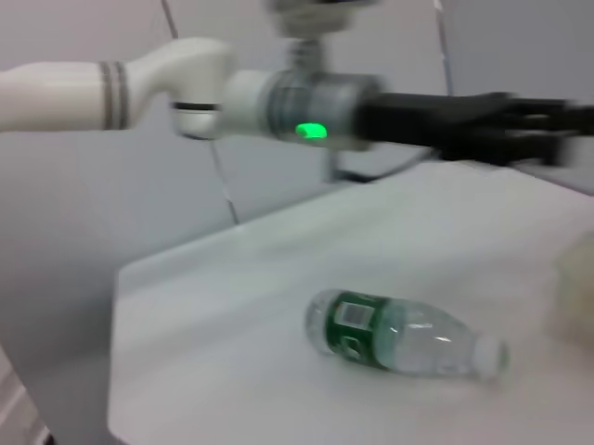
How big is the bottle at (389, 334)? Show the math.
Real span ≈ 18.1 cm
Opposite edges: (304, 320), (506, 354)
Span in the image = √((506 - 304)² + (354 - 320)²) = 205 px
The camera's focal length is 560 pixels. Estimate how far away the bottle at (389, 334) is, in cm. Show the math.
Distance from the camera = focal length · real span / span in the image = 560 · 18.1 / 205 = 49.4 cm
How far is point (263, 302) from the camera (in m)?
0.666
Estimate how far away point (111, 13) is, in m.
0.768
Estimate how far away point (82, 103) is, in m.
0.490
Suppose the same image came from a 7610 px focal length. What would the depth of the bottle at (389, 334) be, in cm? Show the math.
Distance from the camera = focal length · real span / span in the image = 7610 · 18.1 / 205 = 671.9 cm
